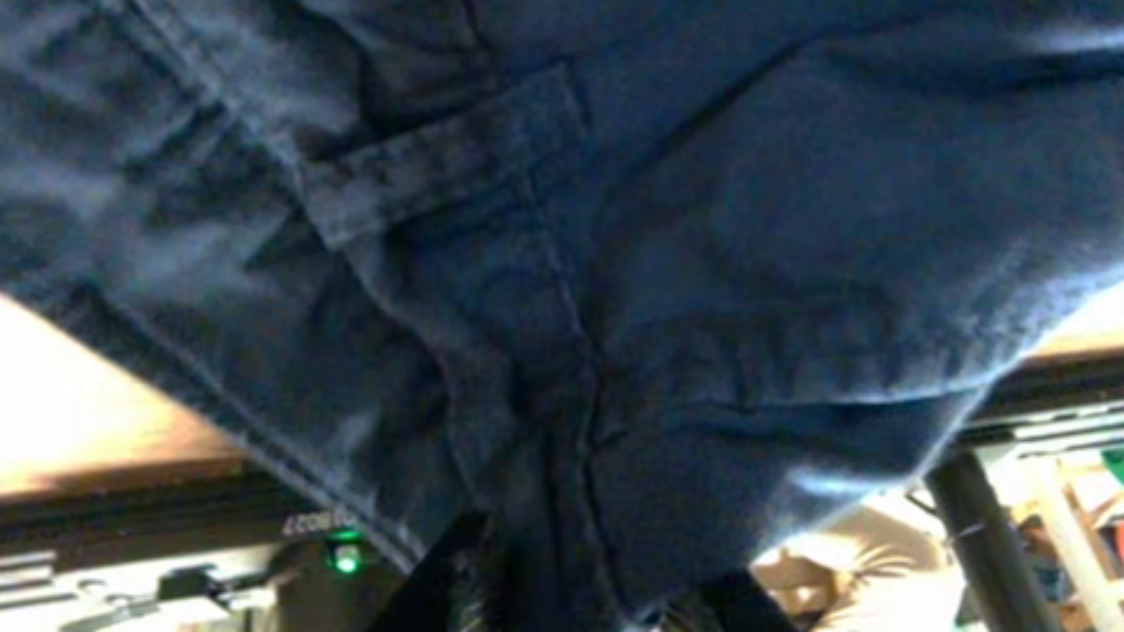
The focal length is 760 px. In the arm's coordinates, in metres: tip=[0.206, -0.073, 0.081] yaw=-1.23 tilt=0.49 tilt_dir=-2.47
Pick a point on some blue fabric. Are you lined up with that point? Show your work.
Blue fabric: pixel (579, 180)
Going straight down, the gripper lands at: (508, 141)
Gap right in the image ≈ 0.013 m
Gap up in the image ≈ -0.009 m
Image right, in the arm's axes = (cos(yaw), sin(yaw)) = (cos(-1.23), sin(-1.23)) = (0.334, -0.942)
Image up, in the arm's axes = (-sin(yaw), cos(yaw)) = (0.942, 0.334)
Move = gap right * image right + gap up * image up = 0.013 * (0.334, -0.942) + (-0.009) * (0.942, 0.334) = (-0.004, -0.015) m
Target = tip + move = (0.206, -0.073) + (-0.004, -0.015) = (0.202, -0.088) m
Length of the move = sqrt((-0.004)^2 + (-0.015)^2) = 0.016 m
Lined up (within 0.02 m)? 0.016 < 0.02, so yes
